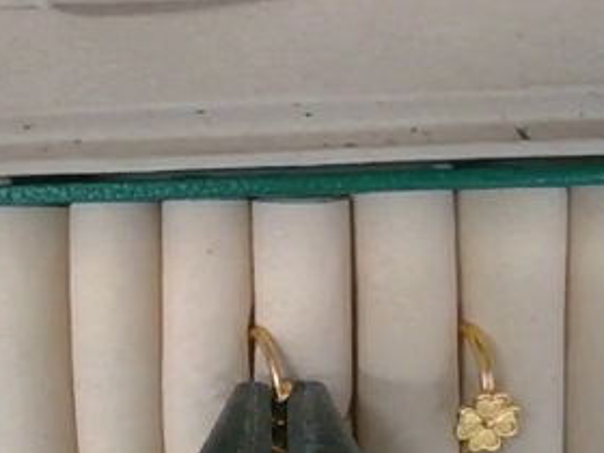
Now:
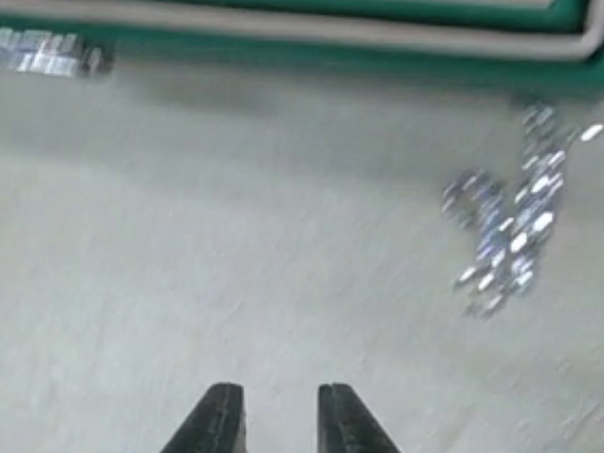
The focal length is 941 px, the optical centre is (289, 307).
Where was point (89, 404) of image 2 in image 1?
out of view
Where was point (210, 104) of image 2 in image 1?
out of view
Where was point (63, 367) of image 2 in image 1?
out of view
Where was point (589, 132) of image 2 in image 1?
out of view
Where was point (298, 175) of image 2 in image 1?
out of view
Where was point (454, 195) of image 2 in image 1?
out of view
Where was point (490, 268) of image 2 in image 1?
out of view
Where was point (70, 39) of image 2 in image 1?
out of view
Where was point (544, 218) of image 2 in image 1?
out of view
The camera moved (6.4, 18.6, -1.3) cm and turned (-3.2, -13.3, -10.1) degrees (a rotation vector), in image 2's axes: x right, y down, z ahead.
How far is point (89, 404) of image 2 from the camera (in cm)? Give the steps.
In image 1: out of view, so can't triangulate
Depth ≈ 25.4 cm
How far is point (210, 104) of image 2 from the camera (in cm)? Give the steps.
In image 1: out of view, so can't triangulate
Depth ≈ 23.2 cm
